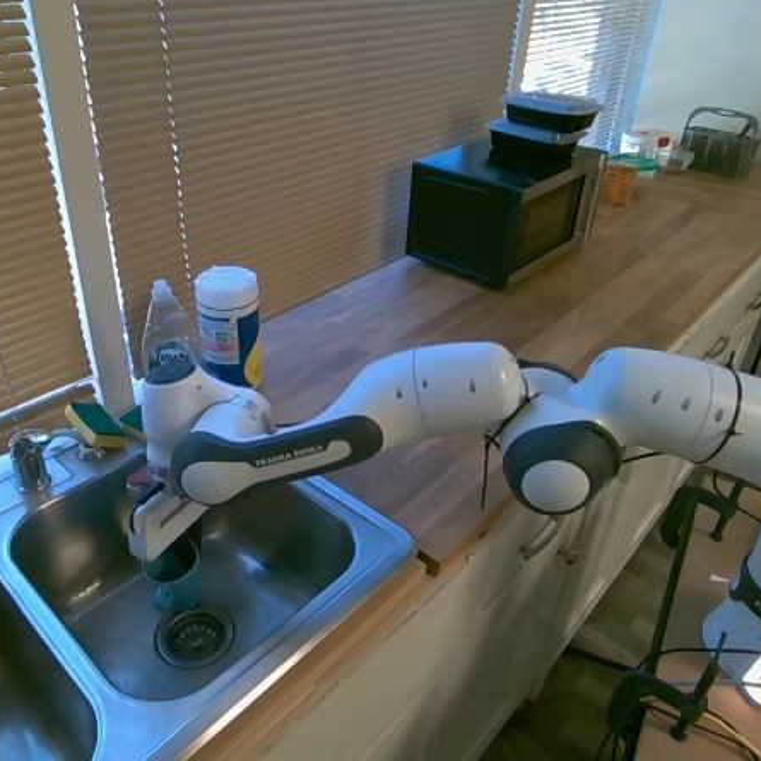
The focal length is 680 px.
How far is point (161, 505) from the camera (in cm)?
93.0
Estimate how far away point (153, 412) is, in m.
0.89
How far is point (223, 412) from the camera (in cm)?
86.1
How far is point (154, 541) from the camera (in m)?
0.94
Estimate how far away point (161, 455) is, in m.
0.92
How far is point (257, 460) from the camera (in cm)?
79.2
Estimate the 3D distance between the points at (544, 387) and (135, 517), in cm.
54.3
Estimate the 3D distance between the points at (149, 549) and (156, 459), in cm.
12.4
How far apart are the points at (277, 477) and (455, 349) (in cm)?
25.3
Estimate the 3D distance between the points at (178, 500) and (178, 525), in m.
0.04
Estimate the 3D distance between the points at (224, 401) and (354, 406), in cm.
18.9
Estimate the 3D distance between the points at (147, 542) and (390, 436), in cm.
37.1
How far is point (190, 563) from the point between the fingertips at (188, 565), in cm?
2.0
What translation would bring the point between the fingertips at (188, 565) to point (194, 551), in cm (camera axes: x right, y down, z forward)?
1.0, -2.6, -1.8
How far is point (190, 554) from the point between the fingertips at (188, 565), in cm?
3.4
